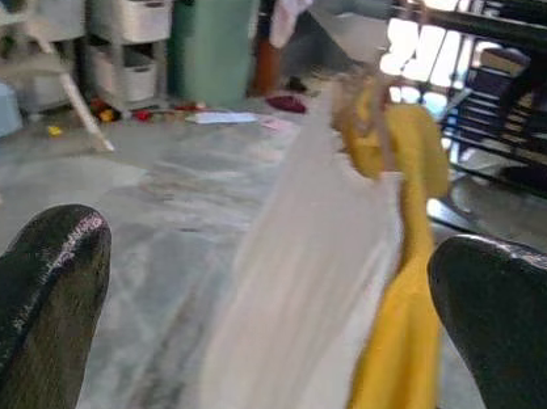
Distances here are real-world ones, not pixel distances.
### Distance from pixel [167, 400] to pixel [353, 133]? No need to be exact.
~759 millimeters.

### What's the depth to pixel [353, 133]? No need to be exact.
~550 millimeters.

### Could you check which is nearer to the camera, pixel [374, 241] or pixel [167, 400]?
Pixel [374, 241].

### Of pixel [356, 172] and pixel [49, 316], which one is farther from the camera?
Pixel [356, 172].

### what depth is pixel [286, 323] at
No need to be exact.
~578 millimeters.

### what's the real distance pixel [356, 172] to pixel [365, 133]
No need to be exact.
~47 millimeters.

### what is distance of pixel [365, 133] to the camera
No need to be exact.
~538 millimeters.

### distance from pixel [374, 241] to pixel [49, 316]? No need to be exact.
~417 millimeters.

